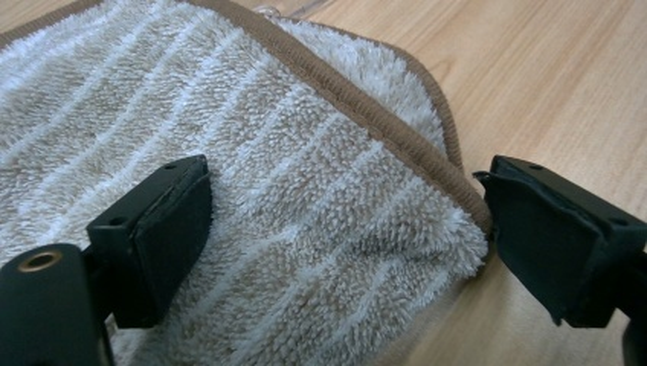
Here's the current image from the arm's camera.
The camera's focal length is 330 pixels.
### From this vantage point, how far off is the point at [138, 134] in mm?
94

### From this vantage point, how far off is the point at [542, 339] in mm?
87

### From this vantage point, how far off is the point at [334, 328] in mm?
71

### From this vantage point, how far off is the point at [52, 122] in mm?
98

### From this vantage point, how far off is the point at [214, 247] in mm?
79

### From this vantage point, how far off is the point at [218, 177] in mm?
86

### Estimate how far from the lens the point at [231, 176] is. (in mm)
85

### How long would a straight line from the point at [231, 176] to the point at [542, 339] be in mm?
92

